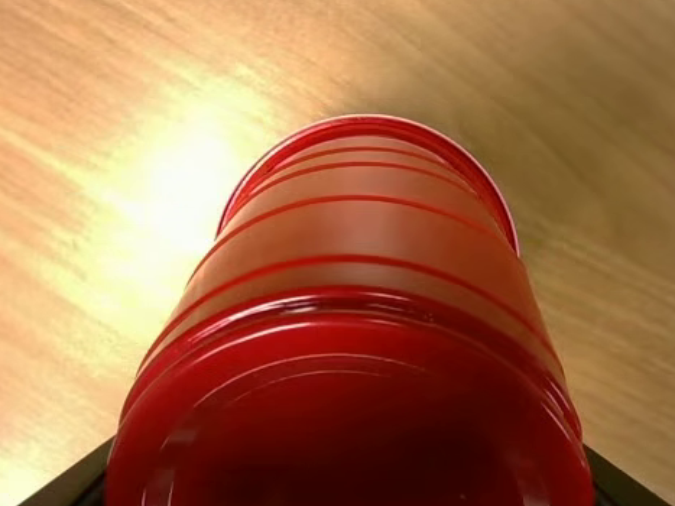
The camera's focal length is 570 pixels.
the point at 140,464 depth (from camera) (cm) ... 6.9
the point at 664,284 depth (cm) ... 21.0
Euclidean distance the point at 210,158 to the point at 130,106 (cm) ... 3.3
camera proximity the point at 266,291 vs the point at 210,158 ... point at 266,291
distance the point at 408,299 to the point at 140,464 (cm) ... 3.9
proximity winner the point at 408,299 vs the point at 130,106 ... point at 408,299
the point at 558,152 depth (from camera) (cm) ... 19.9
